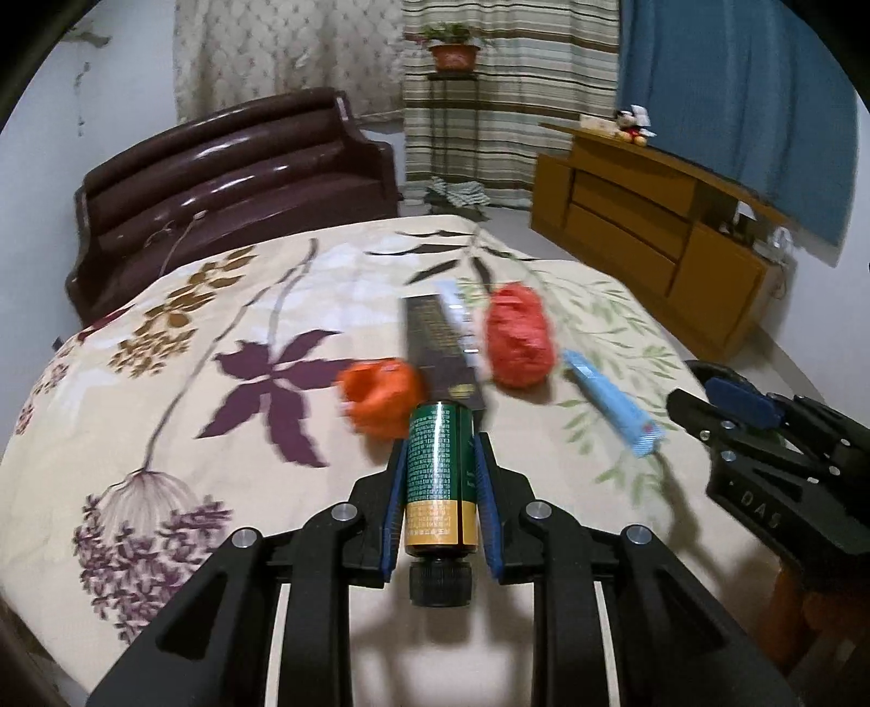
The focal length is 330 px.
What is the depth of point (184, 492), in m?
0.148
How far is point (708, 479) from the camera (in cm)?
15.3
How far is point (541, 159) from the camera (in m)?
1.500
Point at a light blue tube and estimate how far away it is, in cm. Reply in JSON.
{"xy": [632, 423], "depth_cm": 17.8}
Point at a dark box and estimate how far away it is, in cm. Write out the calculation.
Pixel: (433, 349)
Edge pixels: (420, 373), (464, 354)
Size in pixels = sqrt((464 - 420)^2 + (373 - 354)^2) = 48 px
Real size: about 2.3 cm
Depth = focal length * real size / size in pixels = 330 * 2.3 / 48 = 15.8 cm
